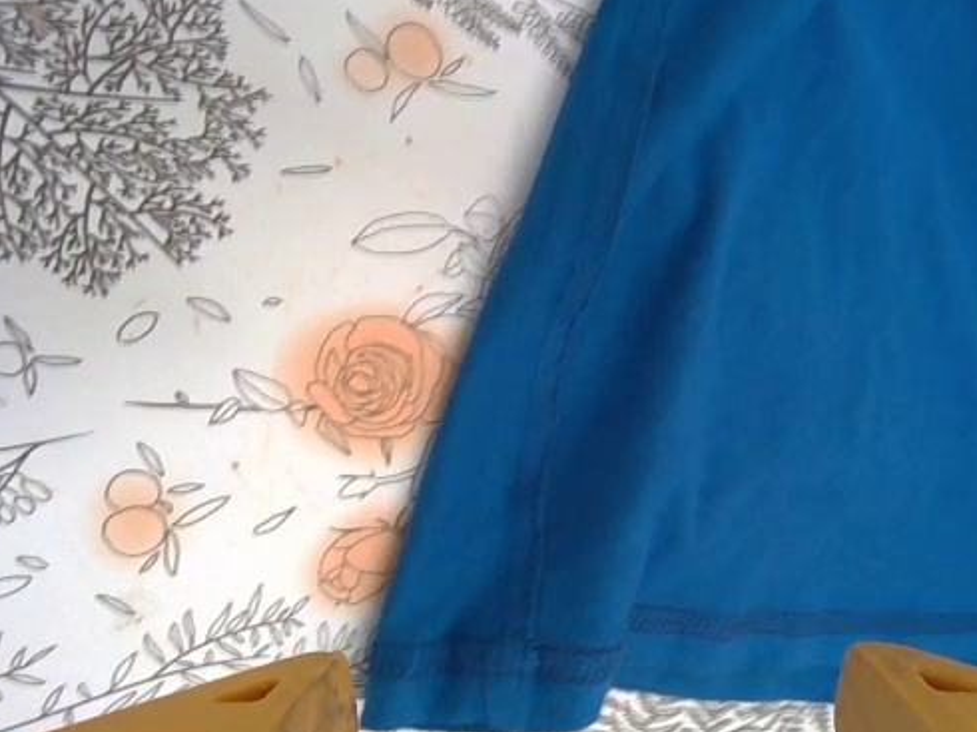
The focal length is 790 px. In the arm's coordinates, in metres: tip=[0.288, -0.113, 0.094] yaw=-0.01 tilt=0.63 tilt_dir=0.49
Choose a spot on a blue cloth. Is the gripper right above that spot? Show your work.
Blue cloth: at (848, 356)
Going straight down, the gripper lands at: (374, 509)
Error right in the picture: about 0.141 m
Error up in the picture: about 0.023 m
Picture right, in the arm's axes = (cos(yaw), sin(yaw)) = (cos(-0.01), sin(-0.01)) = (1.000, -0.010)
Picture up, in the arm's axes = (-sin(yaw), cos(yaw)) = (0.010, 1.000)
Move = error right * picture right + error up * picture up = 0.141 * (1.000, -0.010) + 0.023 * (0.010, 1.000) = (0.141, 0.022) m
Goal = tip + move = (0.288, -0.113) + (0.141, 0.022) = (0.429, -0.091) m
Length of the move = sqrt(0.141^2 + 0.022^2) = 0.143 m
Lined up (within 0.02 m)? 0.143 >= 0.02, so no
